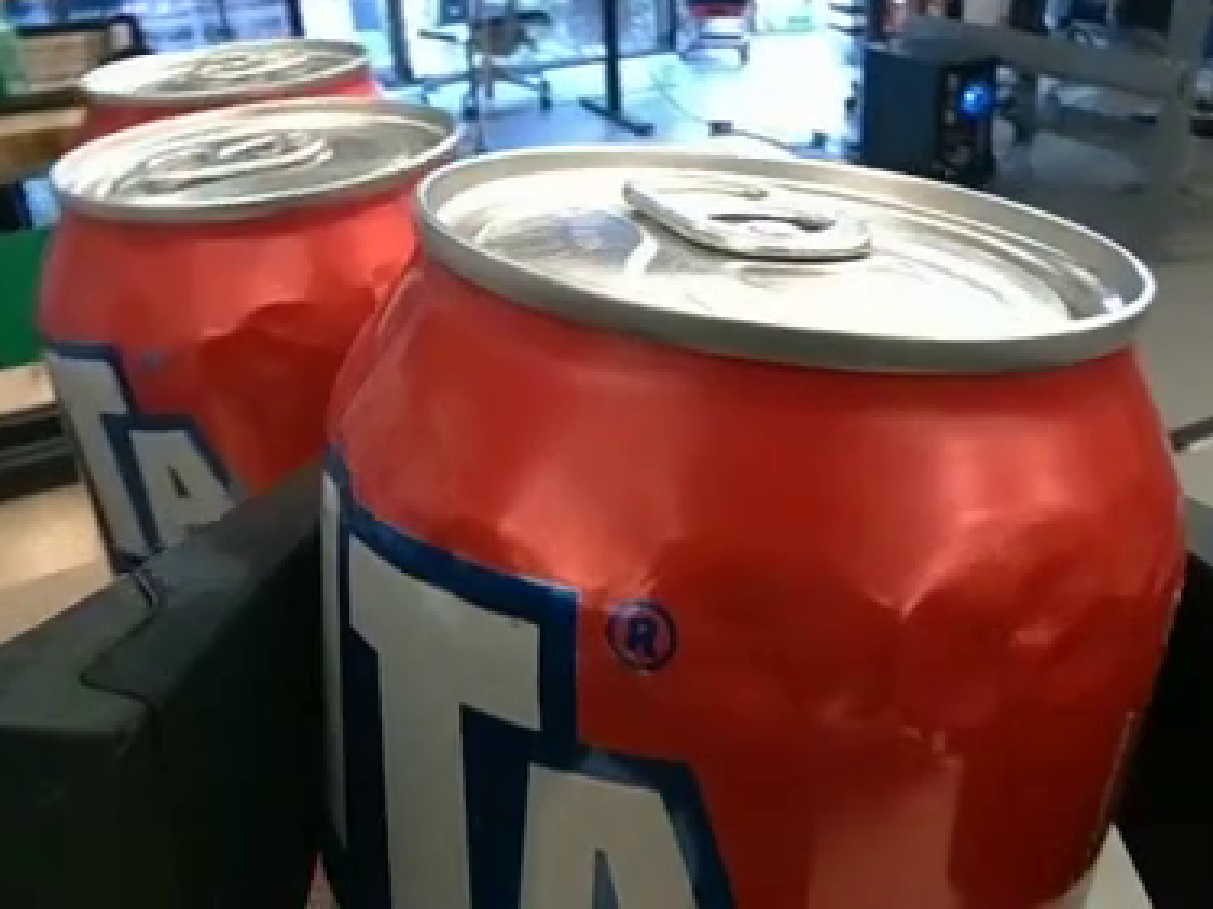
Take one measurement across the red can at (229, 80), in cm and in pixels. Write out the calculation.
Actual span ≈ 5.1 cm
Edge pixels: (89, 102), (367, 59)
Apparent span = sqrt((367 - 89)^2 + (102 - 59)^2) = 281 px
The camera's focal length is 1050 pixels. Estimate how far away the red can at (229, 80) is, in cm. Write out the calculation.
Depth = focal length * actual span / apparent span = 1050 * 5.1 / 281 = 19.1 cm
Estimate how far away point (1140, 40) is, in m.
2.963
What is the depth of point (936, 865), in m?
0.064
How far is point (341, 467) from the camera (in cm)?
7.3
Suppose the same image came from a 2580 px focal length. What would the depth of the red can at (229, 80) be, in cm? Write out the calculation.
Depth = focal length * actual span / apparent span = 2580 * 5.1 / 281 = 46.8 cm
